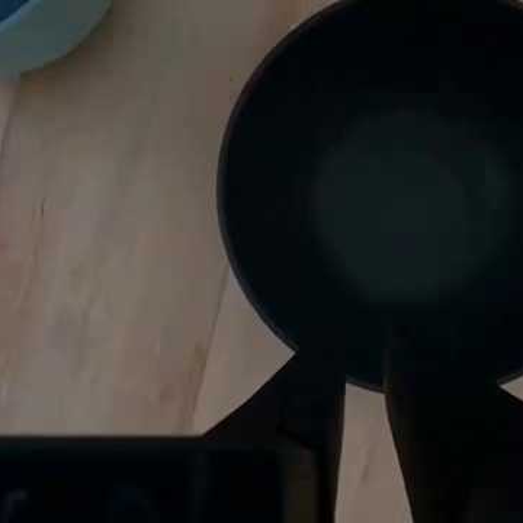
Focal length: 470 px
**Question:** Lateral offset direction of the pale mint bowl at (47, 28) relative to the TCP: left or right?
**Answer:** Left.

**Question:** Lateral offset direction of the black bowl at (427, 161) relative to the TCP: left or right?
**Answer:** Right.

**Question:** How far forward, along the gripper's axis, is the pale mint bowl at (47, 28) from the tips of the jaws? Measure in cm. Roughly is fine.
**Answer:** Roughly 12 cm.

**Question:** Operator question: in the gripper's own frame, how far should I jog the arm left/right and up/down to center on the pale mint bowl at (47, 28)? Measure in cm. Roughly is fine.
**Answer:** 13 cm to the left, 8 cm up.

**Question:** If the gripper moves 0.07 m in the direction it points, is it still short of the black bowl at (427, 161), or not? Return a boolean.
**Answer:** True

